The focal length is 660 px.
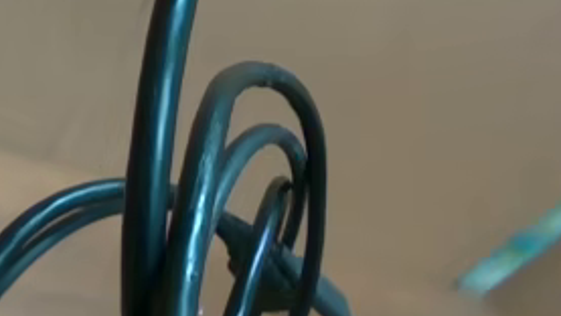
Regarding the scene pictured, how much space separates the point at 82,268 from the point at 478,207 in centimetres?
56.9

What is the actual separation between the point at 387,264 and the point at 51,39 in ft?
1.891

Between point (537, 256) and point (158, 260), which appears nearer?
point (158, 260)

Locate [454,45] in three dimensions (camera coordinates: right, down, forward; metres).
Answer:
(0.172, -0.115, 0.702)

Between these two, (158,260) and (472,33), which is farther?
(472,33)

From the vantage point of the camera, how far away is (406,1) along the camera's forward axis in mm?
640

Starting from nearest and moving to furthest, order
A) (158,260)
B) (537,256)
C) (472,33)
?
(158,260), (472,33), (537,256)

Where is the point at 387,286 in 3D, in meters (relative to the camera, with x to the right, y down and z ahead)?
(0.132, 0.165, 0.888)

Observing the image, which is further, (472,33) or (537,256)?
(537,256)

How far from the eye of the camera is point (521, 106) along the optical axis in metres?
0.803

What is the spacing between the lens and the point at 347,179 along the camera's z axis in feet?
2.595

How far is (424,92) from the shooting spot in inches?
28.82

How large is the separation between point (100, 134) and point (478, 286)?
0.686m

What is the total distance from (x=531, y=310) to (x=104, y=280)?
70.4cm

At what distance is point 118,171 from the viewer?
2.155 ft

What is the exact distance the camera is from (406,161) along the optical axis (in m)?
0.803

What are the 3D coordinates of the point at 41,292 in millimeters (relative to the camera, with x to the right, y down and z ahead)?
(-184, 104, 488)

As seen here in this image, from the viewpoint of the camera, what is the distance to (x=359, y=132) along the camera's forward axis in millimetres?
743

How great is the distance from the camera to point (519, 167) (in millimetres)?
884

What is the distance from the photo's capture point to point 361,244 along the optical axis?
0.888 meters

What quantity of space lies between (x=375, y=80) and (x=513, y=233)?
0.417 m

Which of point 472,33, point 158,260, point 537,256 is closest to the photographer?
point 158,260

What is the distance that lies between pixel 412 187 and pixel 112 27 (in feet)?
1.457
